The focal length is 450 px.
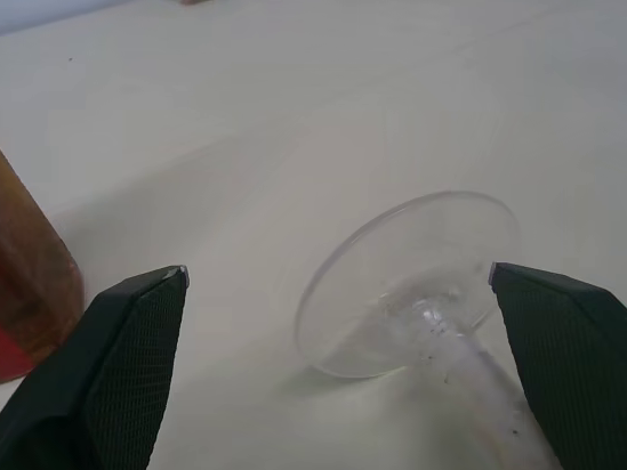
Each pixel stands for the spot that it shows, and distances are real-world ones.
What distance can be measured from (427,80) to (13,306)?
265 mm

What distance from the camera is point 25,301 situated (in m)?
0.139

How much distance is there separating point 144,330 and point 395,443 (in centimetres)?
8.0

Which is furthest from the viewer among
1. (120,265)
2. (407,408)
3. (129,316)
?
(120,265)

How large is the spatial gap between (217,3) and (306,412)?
0.488 m

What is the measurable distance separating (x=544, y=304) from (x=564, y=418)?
0.019 meters

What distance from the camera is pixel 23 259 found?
14.0 cm

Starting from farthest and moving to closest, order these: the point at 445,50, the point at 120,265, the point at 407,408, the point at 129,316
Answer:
the point at 445,50, the point at 120,265, the point at 407,408, the point at 129,316

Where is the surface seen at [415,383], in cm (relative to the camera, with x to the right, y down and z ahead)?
(3.0, 4.5, 13.5)

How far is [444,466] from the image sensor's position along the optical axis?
0.365 ft

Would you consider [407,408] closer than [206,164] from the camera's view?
Yes

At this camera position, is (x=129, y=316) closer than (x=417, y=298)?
Yes

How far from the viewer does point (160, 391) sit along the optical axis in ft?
0.260

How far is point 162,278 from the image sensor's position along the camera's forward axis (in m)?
0.088

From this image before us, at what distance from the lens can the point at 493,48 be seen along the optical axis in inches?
12.98

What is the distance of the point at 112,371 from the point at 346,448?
0.269 feet

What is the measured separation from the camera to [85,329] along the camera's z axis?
67mm

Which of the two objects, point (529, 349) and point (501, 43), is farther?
point (501, 43)

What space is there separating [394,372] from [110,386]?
0.097m

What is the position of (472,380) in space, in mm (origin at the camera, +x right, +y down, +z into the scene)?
(41, 38, 116)

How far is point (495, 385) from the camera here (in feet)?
0.361

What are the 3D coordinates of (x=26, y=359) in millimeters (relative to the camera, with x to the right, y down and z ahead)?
(-97, 42, 150)

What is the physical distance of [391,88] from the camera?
0.296 metres
